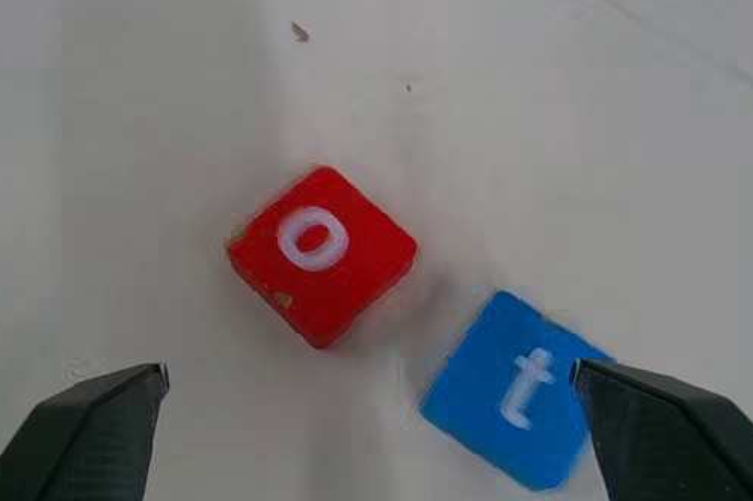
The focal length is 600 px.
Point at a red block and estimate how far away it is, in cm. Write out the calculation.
Pixel: (319, 254)
Endpoints: (270, 305), (371, 203)
Apparent span = sqrt((371 - 270)^2 + (305 - 203)^2) = 144 px
True span: about 3.6 cm
Distance = focal length * true span / apparent span = 600 * 3.6 / 144 = 15.0 cm
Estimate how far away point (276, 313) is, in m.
0.148
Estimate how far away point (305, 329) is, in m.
0.139
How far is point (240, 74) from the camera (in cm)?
17.7
